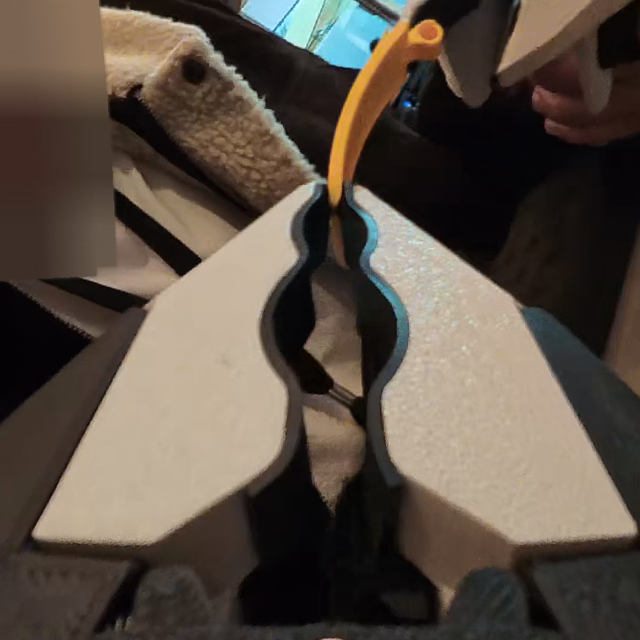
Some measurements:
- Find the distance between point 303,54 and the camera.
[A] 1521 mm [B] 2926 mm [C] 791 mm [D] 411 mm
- [D] 411 mm
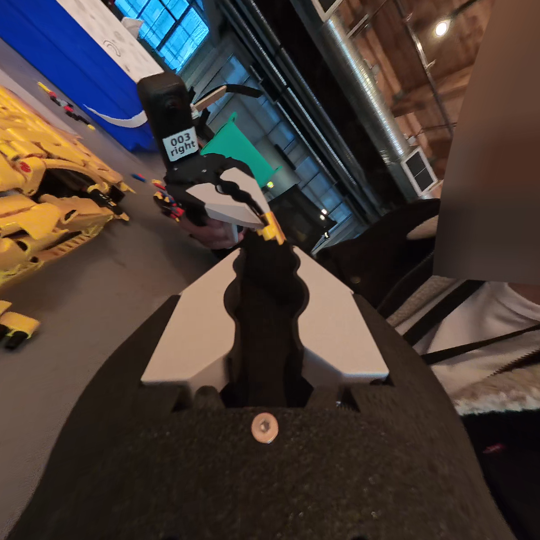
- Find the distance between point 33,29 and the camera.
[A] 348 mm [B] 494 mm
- [A] 348 mm
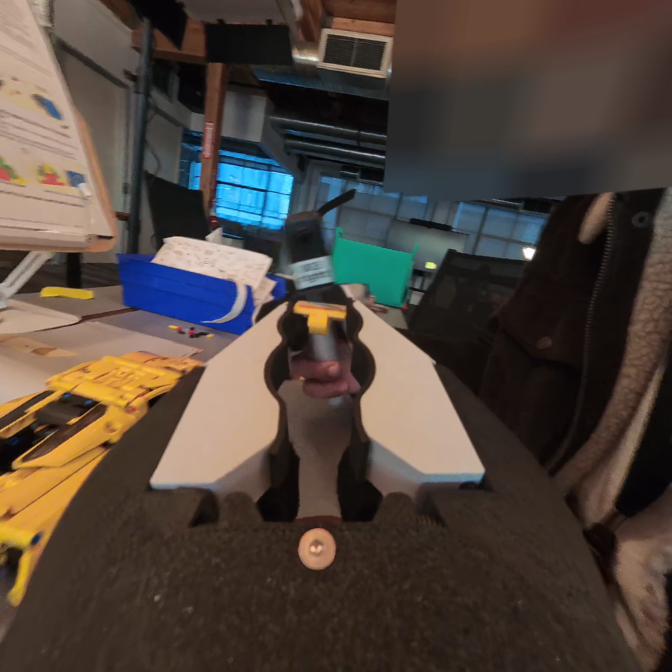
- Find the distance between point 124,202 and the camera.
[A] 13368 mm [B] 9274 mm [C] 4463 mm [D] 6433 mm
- [C] 4463 mm
